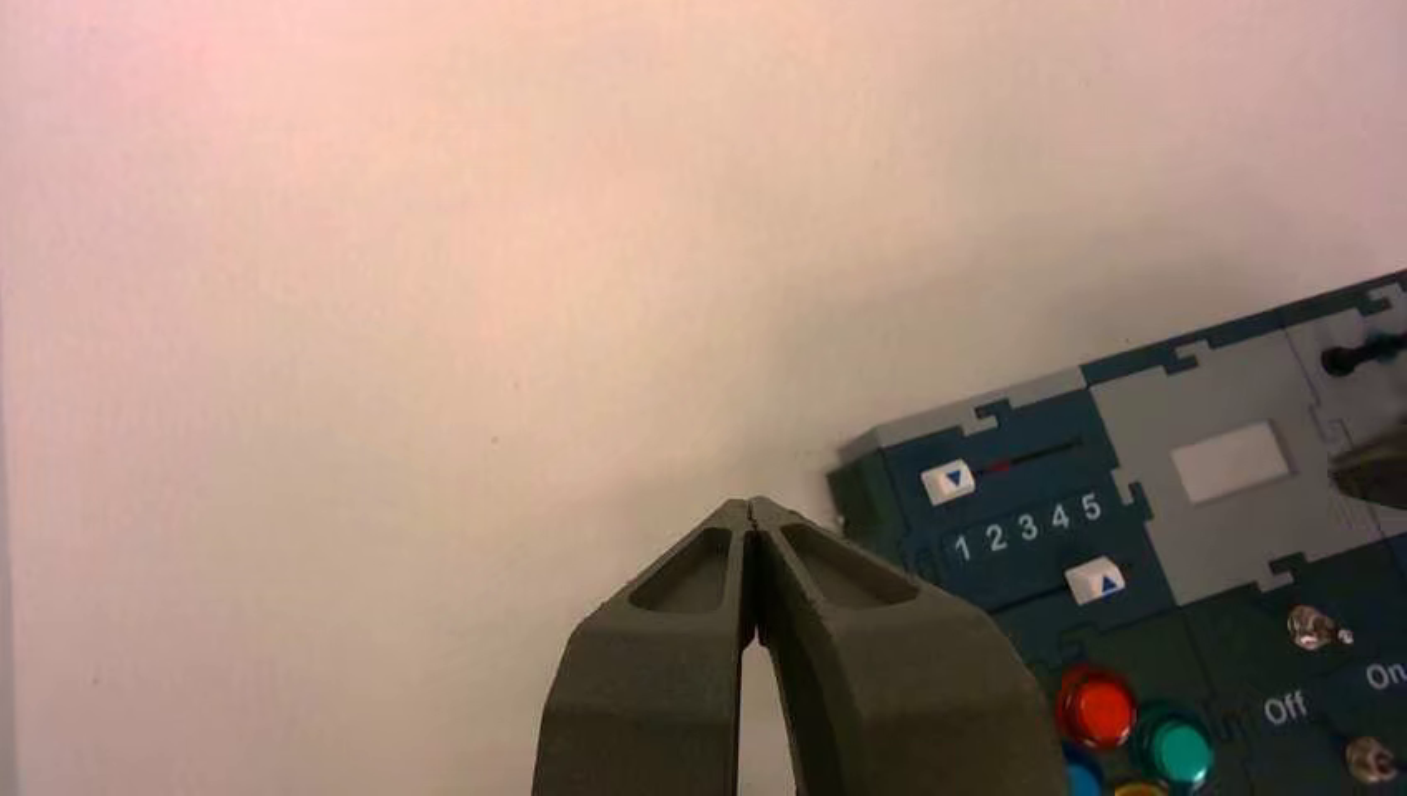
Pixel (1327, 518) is 0.087 m above the table.
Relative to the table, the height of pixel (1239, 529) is 0.087 m.
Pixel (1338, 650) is 0.088 m above the table.
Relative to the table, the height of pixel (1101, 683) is 0.095 m.
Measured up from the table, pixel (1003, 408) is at 0.088 m.
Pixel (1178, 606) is 0.088 m above the table.
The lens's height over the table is 0.397 m.
